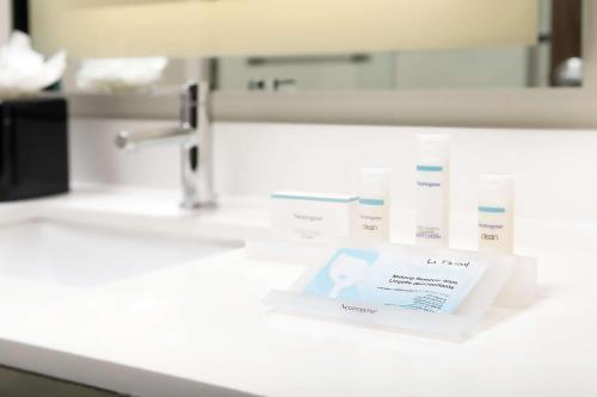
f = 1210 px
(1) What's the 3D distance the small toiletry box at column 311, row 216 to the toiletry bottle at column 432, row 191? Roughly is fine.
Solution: Between the small toiletry box at column 311, row 216 and the toiletry bottle at column 432, row 191, the distance is 6 inches.
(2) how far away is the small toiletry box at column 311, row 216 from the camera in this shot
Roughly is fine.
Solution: The photo places the small toiletry box at column 311, row 216 at a depth of 42 inches.
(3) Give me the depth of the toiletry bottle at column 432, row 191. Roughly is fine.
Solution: The distance between the lens and the toiletry bottle at column 432, row 191 is 38 inches.
